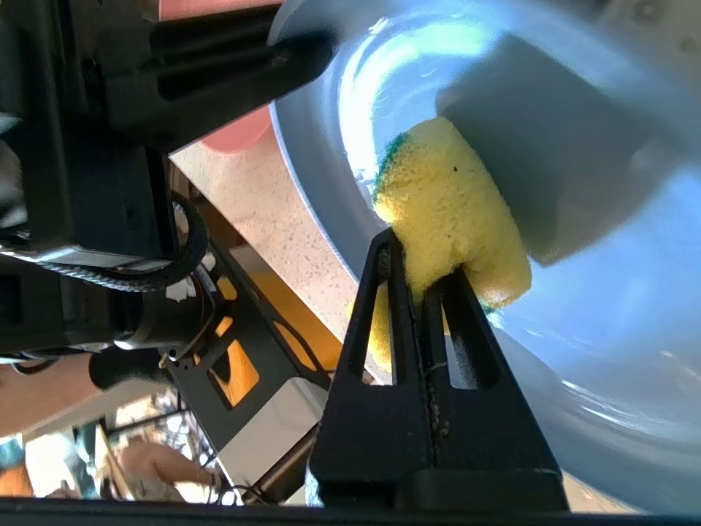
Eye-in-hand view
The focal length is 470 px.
### From the camera's viewpoint, is pixel (8, 427) closer in than pixel (305, 359)?
no

### Camera distance of pixel (290, 264) in m?
approximately 0.426 m

### From where this photo was taken, how far away is pixel (145, 328) in m?
approximately 0.456 m

### How far does pixel (198, 388) lie from the point of view of this shot in m?
approximately 0.518 m

### Tell me by how much pixel (314, 414) is farther from the camera than pixel (67, 308). Use m.
approximately 0.071 m

### Not the pixel distance, the real one: how far is pixel (305, 359) from pixel (290, 264) in m?
approximately 0.109 m

